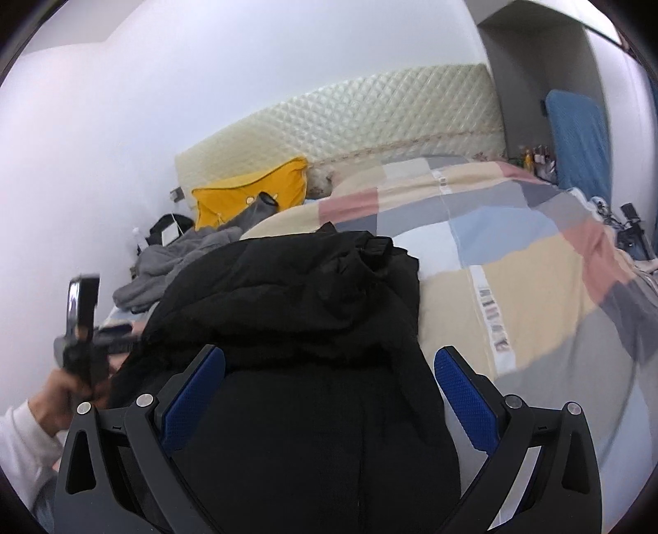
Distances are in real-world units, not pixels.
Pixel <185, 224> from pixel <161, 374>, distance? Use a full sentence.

The estimated distance from pixel <161, 374> to pixel <185, 224> is 54.3 inches.

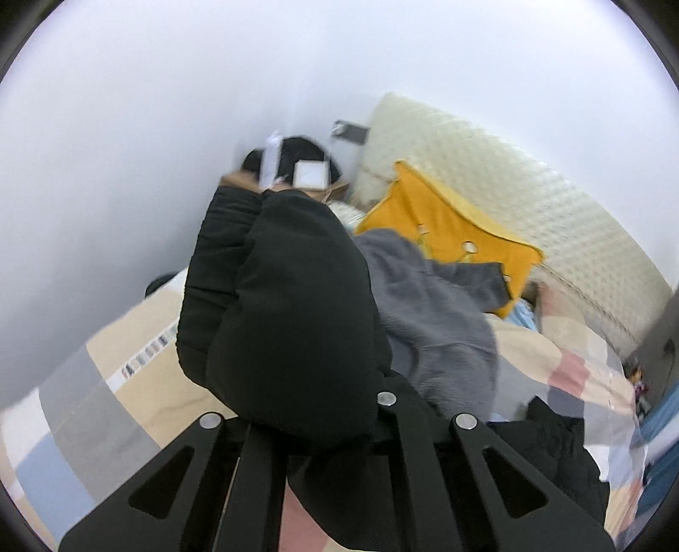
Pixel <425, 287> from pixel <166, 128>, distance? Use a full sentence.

The estimated distance from pixel <166, 128> to pixel <425, 287> is 37.1 inches.

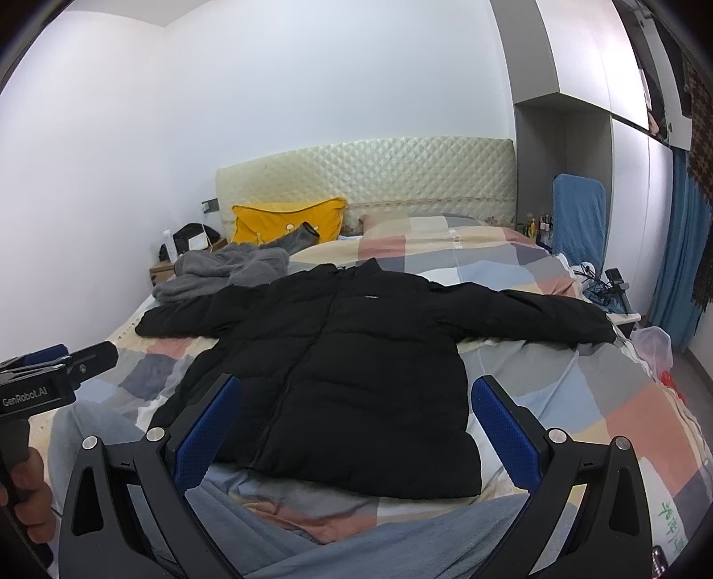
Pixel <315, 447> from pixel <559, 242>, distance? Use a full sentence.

The estimated distance from pixel <559, 242> to pixel <315, 447> is 49.5 inches.

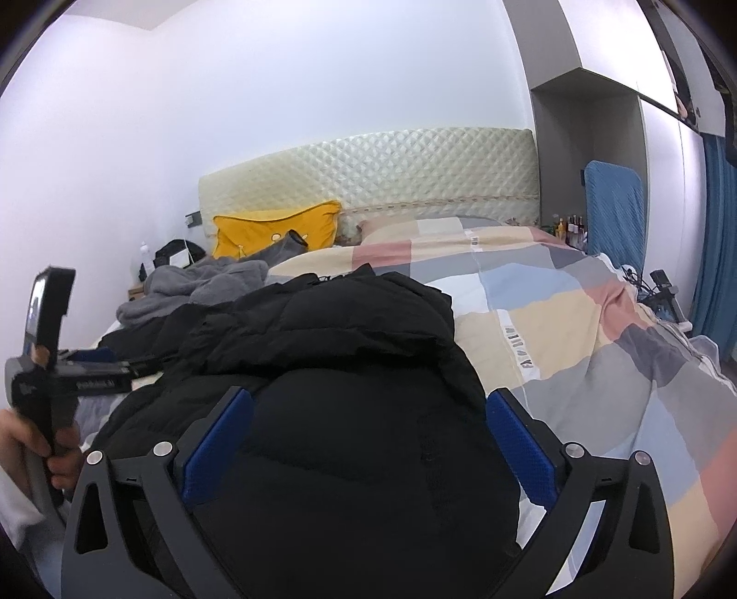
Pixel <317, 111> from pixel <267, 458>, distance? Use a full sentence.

The estimated distance from pixel <267, 458> to pixel <317, 111> is 57.1 inches.

